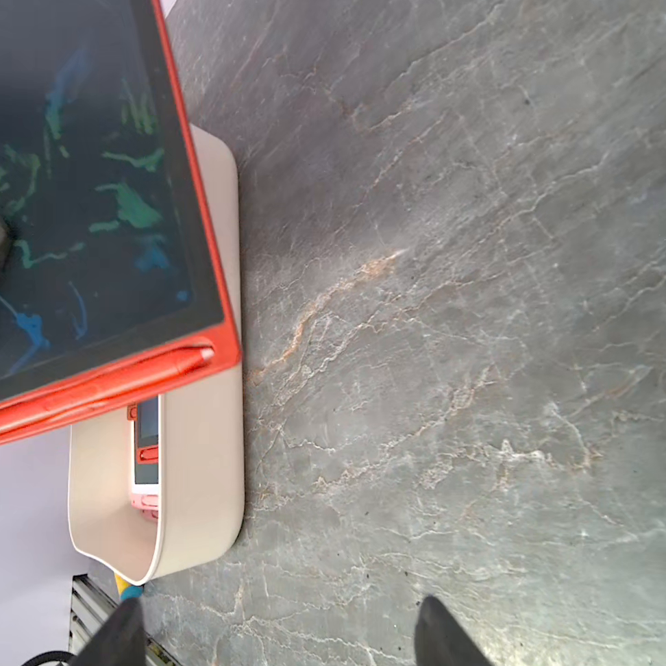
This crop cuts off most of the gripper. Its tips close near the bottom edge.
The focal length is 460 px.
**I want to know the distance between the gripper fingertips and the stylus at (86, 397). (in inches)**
4.4

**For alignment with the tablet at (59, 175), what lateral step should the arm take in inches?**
3.4 left

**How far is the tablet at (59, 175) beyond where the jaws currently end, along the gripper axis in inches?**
5.1

